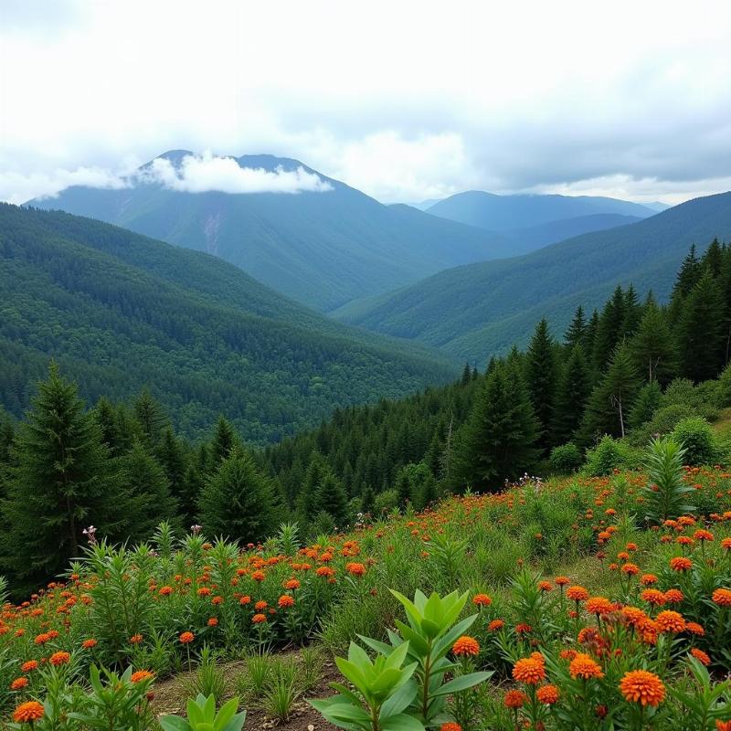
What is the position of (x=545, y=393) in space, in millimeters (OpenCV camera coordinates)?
(13663, 2110, 34344)

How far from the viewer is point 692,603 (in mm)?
2996

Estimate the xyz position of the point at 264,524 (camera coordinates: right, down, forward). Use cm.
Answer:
(-375, 593, 1686)

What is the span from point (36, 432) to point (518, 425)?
72.1ft

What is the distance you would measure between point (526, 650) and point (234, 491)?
15.3 m

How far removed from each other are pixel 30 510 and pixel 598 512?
17.7 metres

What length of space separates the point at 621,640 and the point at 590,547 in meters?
4.33

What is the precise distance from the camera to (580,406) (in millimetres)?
32469

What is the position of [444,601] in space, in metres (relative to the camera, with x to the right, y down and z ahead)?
(0.37, 1.12, 2.15)

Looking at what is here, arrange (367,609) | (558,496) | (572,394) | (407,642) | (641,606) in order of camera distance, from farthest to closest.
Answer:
(572,394), (558,496), (367,609), (641,606), (407,642)

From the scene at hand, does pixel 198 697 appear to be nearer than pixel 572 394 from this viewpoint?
Yes

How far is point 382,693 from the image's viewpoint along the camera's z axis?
1790mm

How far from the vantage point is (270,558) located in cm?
438

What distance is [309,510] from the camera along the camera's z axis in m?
32.5

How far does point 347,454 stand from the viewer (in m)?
68.8

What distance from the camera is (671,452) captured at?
222 inches

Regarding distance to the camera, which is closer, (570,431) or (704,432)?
(704,432)

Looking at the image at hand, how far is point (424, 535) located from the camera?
592 centimetres

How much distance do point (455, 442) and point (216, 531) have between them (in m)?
21.1

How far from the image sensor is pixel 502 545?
5809mm

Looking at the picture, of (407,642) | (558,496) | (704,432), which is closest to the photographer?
(407,642)

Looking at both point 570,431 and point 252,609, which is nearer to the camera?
point 252,609

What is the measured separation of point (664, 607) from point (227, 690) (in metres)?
3.02
